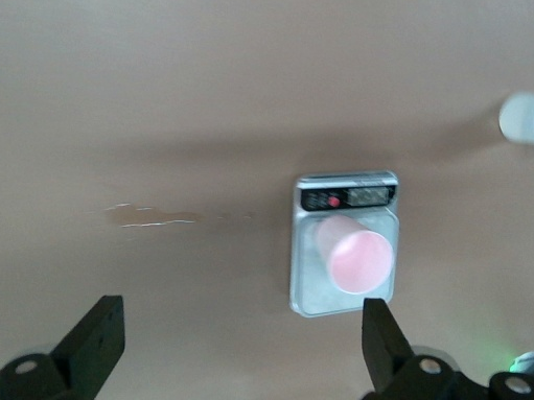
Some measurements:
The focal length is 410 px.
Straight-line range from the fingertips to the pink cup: 308 mm.
